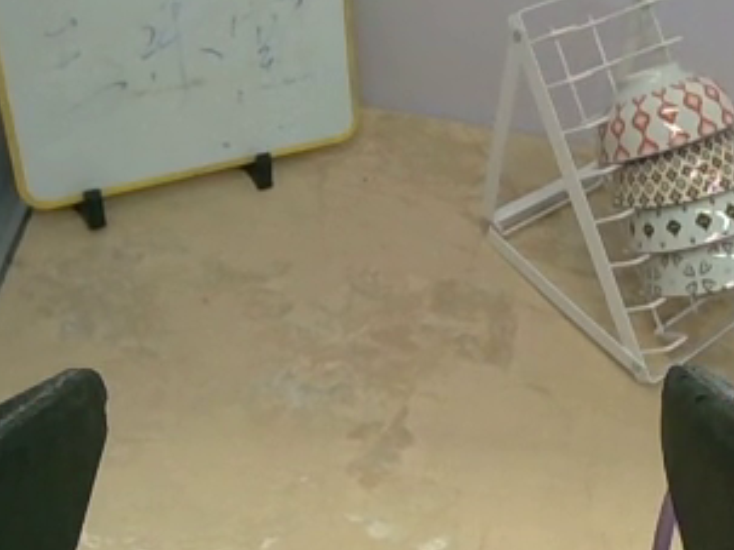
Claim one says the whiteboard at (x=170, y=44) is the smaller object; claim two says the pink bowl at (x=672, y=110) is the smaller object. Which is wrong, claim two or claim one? claim one
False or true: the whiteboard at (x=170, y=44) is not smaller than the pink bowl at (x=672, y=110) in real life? true
